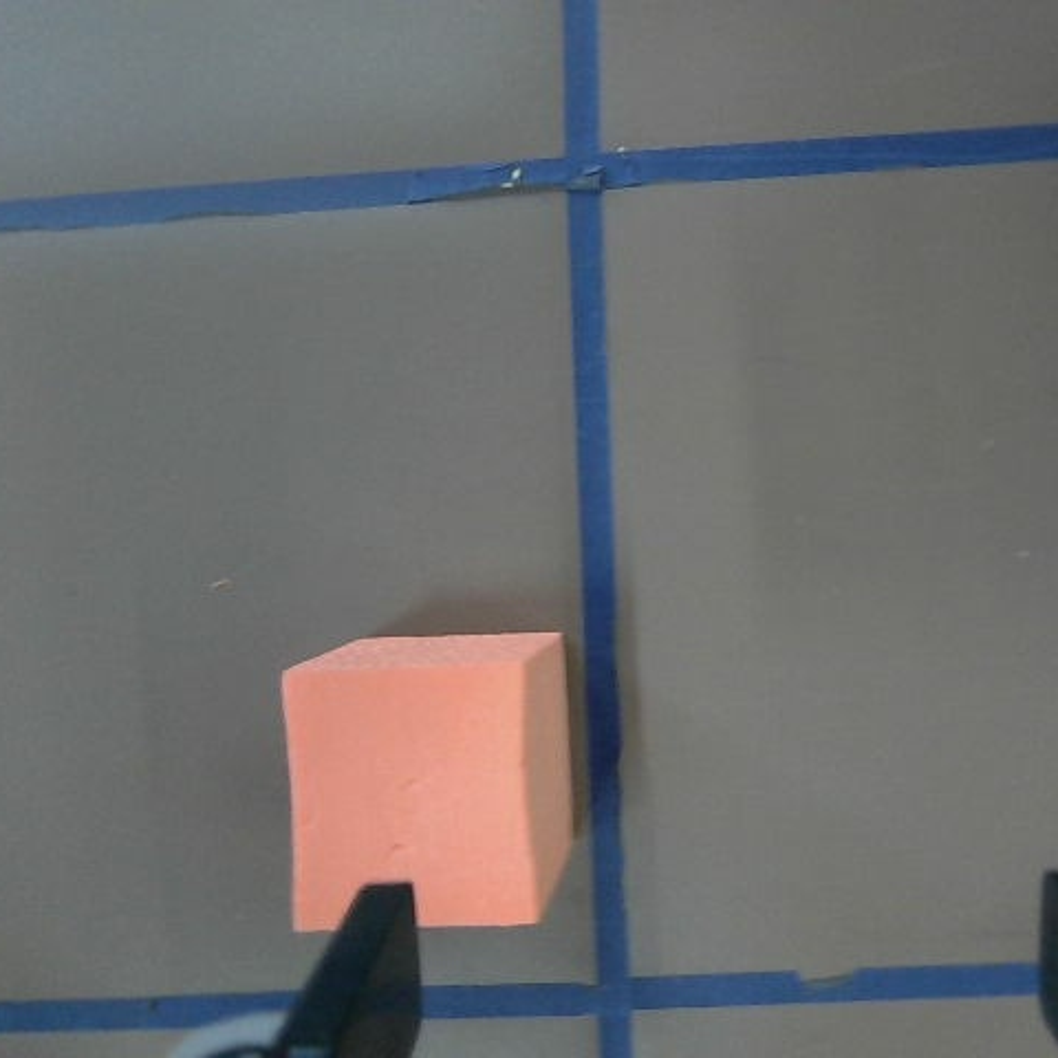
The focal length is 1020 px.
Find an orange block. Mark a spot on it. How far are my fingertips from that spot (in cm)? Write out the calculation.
Where the fingertips would meet: at (722, 901), depth ~ 16.0 cm
Orange block: at (428, 743), depth ~ 23.7 cm
Ahead = object depth - fingertip depth = 23.7 - 16.0 = 7.7 cm
Right of the fingertips ~ -6.2 cm
Down from the fingertips ~ -0.9 cm
Total distance = sqrt(ahead**2 + right**2 + down**2) = sqrt(7.7**2 + (-6.2)**2 + (-0.9)**2) = 9.9 cm
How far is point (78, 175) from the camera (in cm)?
29.3
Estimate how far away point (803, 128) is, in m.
0.29
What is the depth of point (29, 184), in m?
0.29
